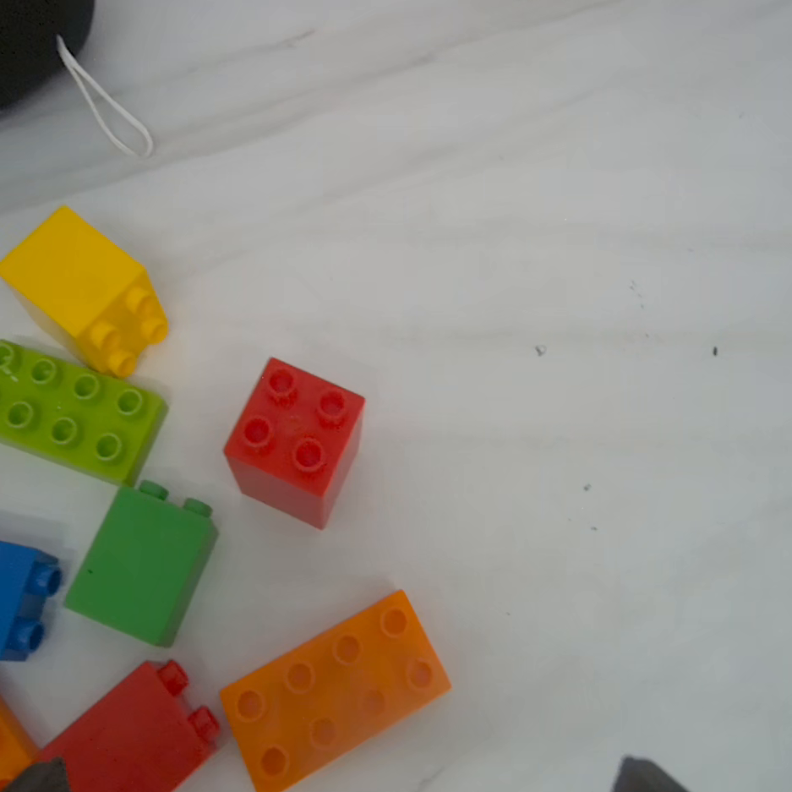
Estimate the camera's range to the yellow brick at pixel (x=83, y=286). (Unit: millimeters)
182 millimeters
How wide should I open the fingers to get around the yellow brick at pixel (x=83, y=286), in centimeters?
3.4 centimeters
